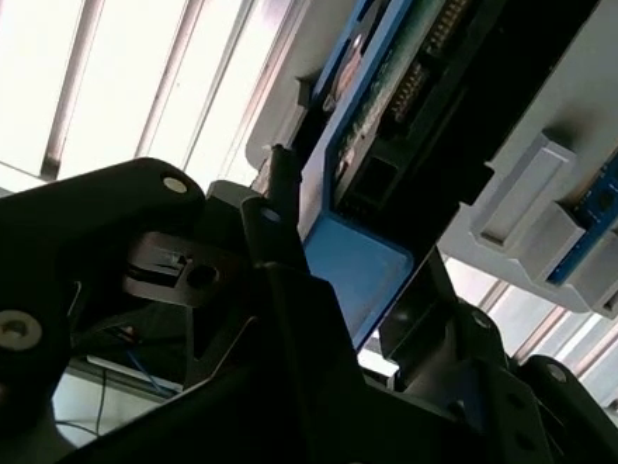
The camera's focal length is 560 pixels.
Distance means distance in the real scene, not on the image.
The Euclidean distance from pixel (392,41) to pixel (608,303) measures 21 cm.
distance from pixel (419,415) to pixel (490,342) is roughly 4 cm
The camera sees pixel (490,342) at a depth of 12 cm.
